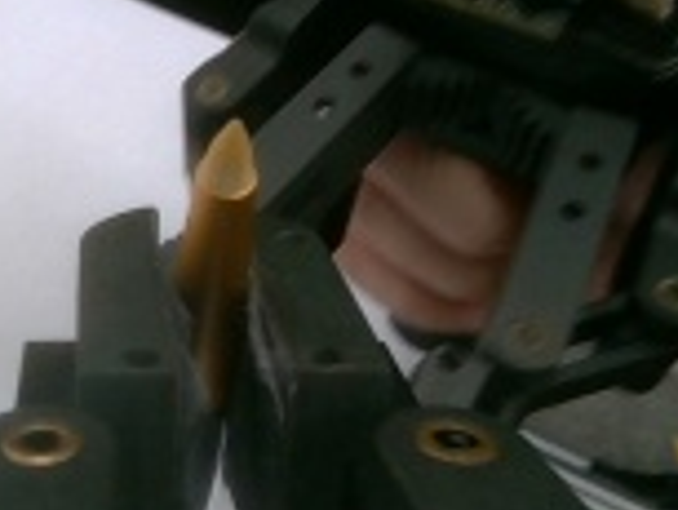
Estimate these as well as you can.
From the viewpoint of this photo, pixel (254, 432) is 87 millimeters away.
How much farther pixel (33, 272) is than pixel (640, 192) from the camera: 147 millimeters.
The camera's distance to pixel (42, 144) comes out to 370 millimeters.
The estimated depth of pixel (387, 33) from the camera is 172 millimeters.
The camera is separated from pixel (405, 445) by 74 millimeters.
Pixel (121, 113) sits 410 millimeters from the camera.
Straight-line distance, pixel (387, 33) to pixel (405, 445): 111 millimeters.
